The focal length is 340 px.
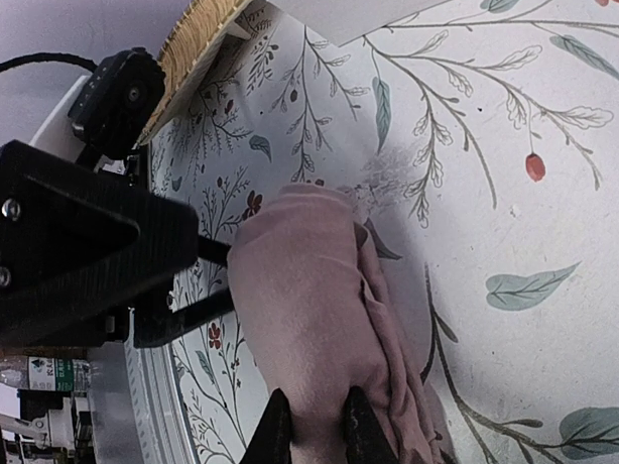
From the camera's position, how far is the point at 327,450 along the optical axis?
0.240 ft

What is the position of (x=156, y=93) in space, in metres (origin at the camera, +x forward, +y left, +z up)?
(0.154, 0.078, 0.070)

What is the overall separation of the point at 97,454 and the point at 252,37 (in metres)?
0.706

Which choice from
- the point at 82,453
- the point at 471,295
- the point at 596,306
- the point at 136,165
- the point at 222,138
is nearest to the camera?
the point at 596,306

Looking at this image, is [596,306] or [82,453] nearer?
[596,306]

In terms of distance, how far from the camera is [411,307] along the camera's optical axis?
103mm

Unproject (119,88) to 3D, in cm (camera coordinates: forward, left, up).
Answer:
(13.2, 8.8, 6.6)

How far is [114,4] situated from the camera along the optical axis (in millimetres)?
368

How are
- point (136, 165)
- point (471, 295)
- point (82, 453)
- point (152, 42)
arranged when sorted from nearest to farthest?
point (471, 295) → point (136, 165) → point (152, 42) → point (82, 453)

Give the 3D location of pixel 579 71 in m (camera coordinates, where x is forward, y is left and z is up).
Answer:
(0.071, -0.078, 0.046)

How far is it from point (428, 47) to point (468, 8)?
23 millimetres

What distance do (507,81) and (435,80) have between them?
0.092ft

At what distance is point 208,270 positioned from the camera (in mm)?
209

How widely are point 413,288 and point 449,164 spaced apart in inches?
1.61

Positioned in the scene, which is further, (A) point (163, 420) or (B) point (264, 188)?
(A) point (163, 420)

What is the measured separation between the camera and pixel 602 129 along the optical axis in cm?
6.6

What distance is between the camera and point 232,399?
16.6cm

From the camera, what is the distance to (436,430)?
3.42 inches

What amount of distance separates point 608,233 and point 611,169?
17 mm

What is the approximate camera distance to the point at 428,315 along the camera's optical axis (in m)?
0.098

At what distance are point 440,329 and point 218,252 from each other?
0.103 metres

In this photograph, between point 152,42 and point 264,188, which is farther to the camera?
point 152,42

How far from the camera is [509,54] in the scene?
0.088 meters
